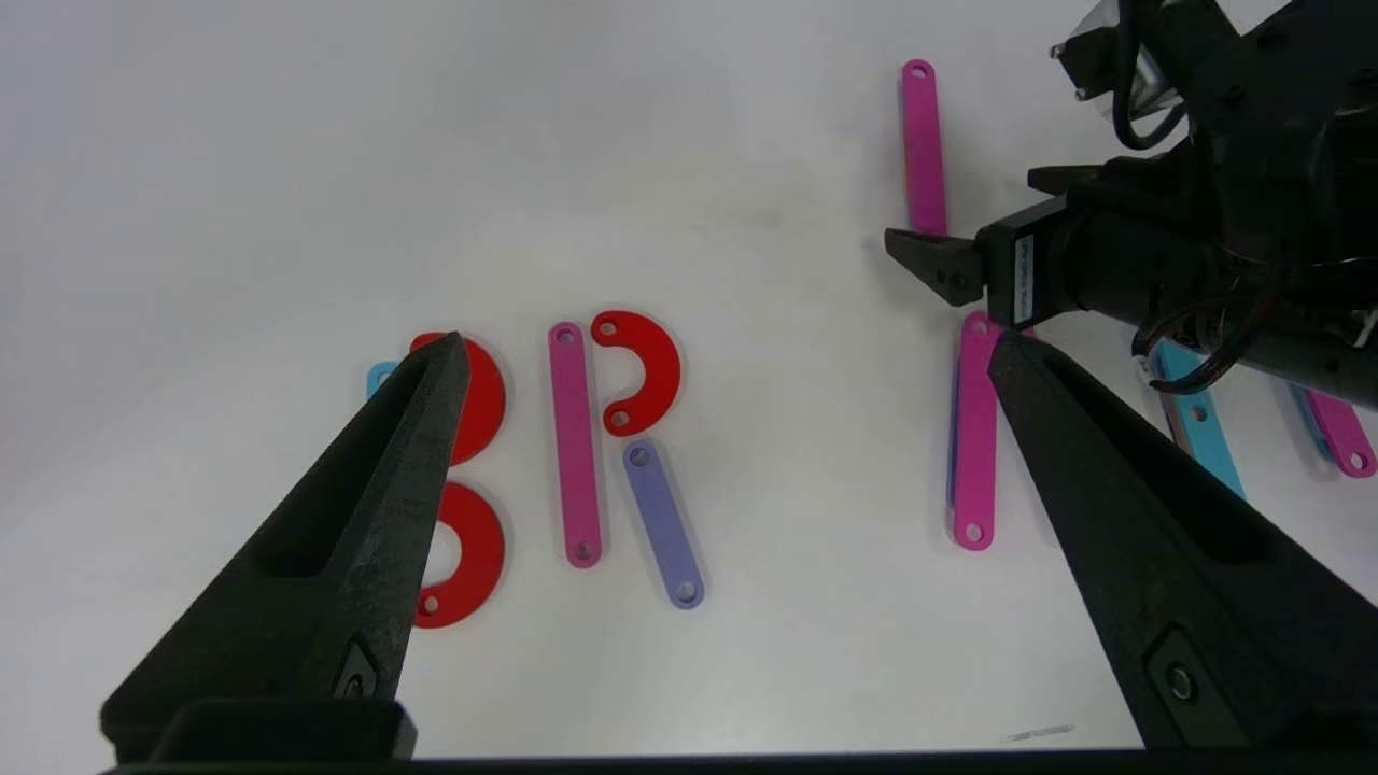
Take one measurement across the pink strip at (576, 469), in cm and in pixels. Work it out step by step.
Physical size ≈ 13.0 cm
Opposite edges: (565, 322), (584, 567)
Size in the image = √((584 − 565)² + (567 − 322)²) = 246 px
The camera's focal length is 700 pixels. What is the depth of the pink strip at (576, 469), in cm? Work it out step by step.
Distance = focal length × physical size ÷ size in the image = 700 × 13.0 ÷ 246 = 37.0 cm
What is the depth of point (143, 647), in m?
0.328
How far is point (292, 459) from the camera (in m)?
0.357
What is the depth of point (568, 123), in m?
0.422
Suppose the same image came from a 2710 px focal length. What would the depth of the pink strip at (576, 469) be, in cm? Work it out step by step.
Distance = focal length × physical size ÷ size in the image = 2710 × 13.0 ÷ 246 = 143.2 cm
